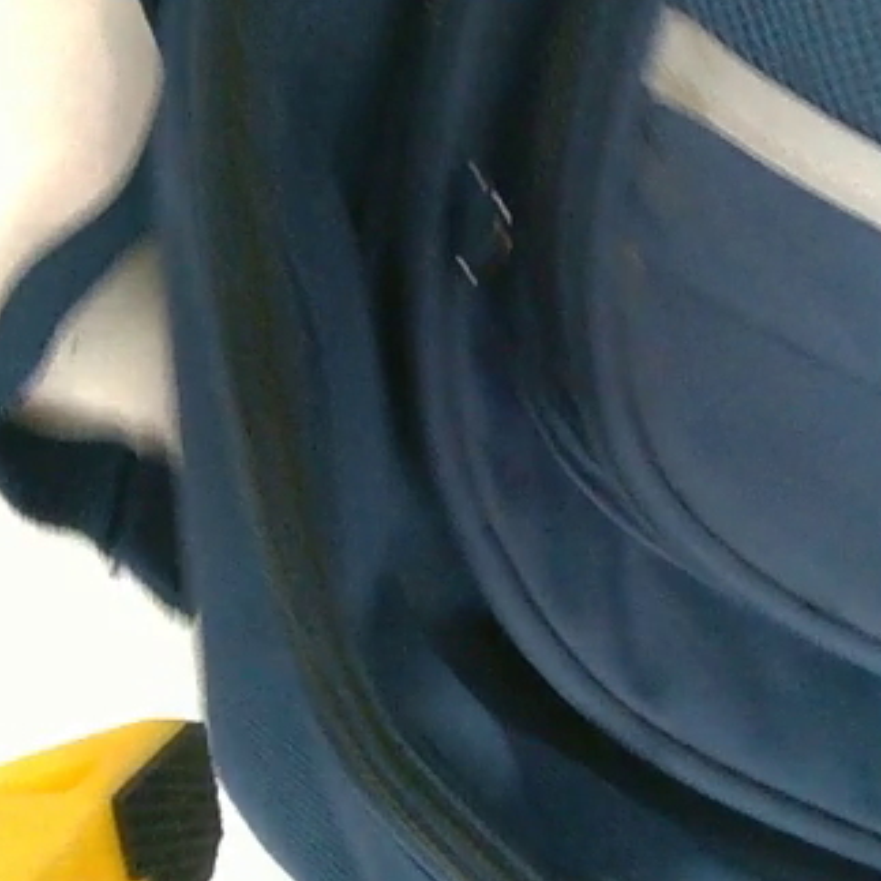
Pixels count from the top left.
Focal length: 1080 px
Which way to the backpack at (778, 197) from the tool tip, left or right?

right

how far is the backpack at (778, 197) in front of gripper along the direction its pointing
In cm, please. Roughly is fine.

9

